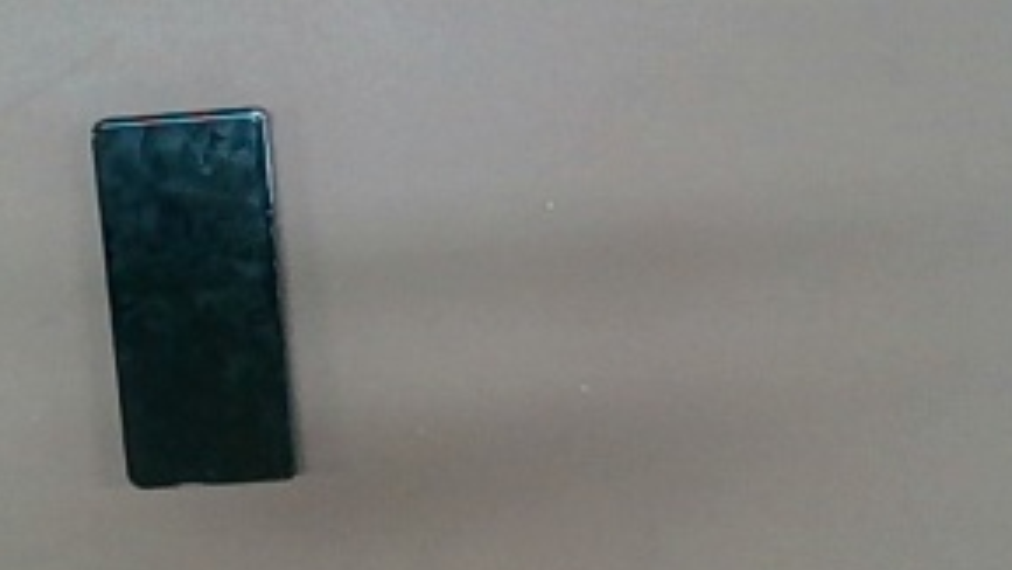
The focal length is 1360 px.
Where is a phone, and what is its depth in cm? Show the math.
Pixel: (187, 180)
Edge pixels: (178, 112), (209, 482)
Apparent size = √((209 - 178)² + (482 - 112)²) = 371 px
Real size ≈ 15.6 cm
Distance = focal length · real size / apparent size = 1360 · 15.6 / 371 = 57.2 cm
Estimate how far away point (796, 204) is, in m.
0.569
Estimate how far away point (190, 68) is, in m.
0.557
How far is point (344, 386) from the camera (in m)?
0.581
